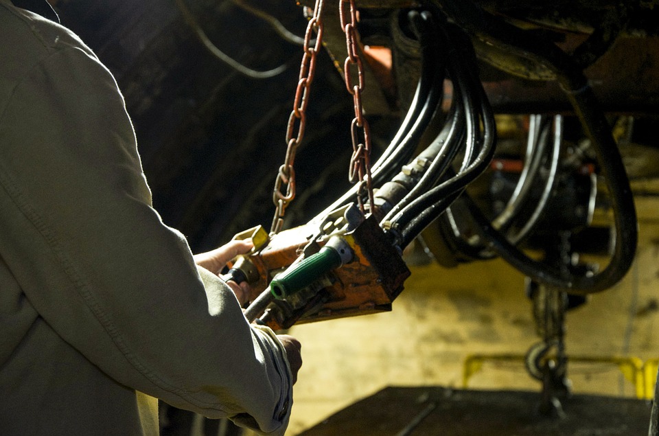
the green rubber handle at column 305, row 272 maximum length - 0.12 m
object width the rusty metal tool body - 0.16 m
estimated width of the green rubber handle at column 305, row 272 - 0.04 m
